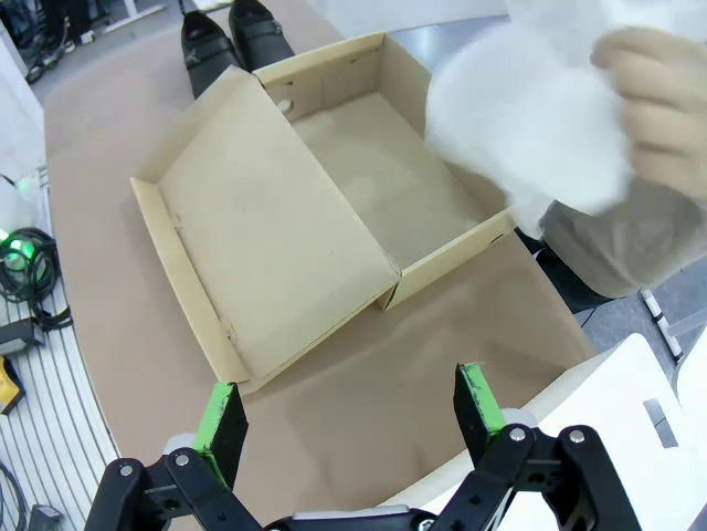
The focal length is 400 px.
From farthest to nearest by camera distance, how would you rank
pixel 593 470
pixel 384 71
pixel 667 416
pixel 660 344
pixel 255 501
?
pixel 660 344, pixel 384 71, pixel 255 501, pixel 667 416, pixel 593 470

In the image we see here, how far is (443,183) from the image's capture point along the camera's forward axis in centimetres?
52.8

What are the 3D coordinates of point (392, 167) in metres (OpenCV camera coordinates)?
(0.064, -0.155, 0.548)

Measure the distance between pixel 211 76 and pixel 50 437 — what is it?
0.73 m

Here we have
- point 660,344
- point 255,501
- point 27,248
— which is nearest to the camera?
point 255,501

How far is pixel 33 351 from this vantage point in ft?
2.13

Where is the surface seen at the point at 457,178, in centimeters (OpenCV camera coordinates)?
(15.3, -13.8, 53.4)

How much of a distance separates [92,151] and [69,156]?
0.07 m

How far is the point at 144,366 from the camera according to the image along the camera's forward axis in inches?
18.94

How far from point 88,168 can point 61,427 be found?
1.595ft

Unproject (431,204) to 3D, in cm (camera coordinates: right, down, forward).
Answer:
(11.0, -9.7, 51.5)

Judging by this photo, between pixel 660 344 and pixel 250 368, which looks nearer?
pixel 250 368

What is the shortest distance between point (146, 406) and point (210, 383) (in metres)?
0.10

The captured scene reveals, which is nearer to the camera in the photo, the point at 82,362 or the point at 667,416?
the point at 667,416

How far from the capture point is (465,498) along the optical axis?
0.242 ft

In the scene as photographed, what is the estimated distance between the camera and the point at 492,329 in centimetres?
46.4

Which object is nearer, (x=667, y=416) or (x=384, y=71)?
(x=667, y=416)

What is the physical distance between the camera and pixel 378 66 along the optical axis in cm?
57.3

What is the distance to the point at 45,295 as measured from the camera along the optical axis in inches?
28.78

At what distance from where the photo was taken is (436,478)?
1.172 feet

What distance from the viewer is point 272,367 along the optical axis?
1.464ft

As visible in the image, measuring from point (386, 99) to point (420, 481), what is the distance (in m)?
0.55

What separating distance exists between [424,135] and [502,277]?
0.24 m
